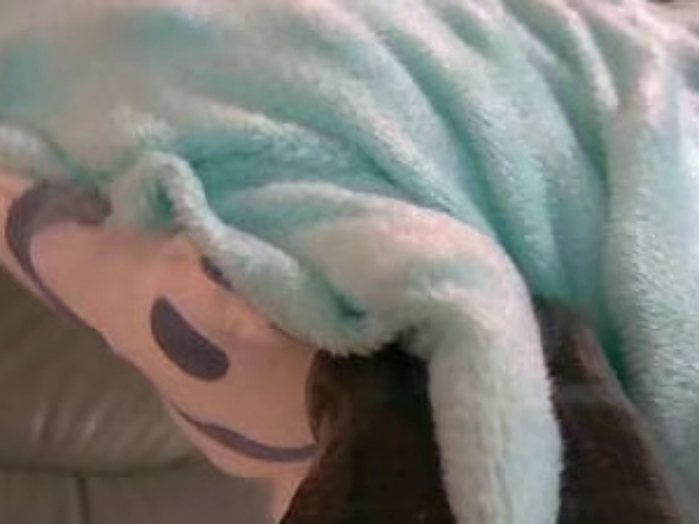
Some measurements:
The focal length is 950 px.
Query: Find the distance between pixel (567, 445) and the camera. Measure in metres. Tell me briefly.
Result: 0.068 m or so.
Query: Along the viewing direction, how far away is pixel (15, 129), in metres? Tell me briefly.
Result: 0.113 m.
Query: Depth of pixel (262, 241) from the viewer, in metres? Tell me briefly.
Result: Around 0.095 m.
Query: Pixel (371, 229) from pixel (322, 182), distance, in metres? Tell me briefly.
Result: Estimated: 0.012 m.
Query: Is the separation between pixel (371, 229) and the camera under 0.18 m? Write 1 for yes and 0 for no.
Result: 1
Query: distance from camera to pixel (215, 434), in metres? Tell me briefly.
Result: Somewhere near 0.122 m.
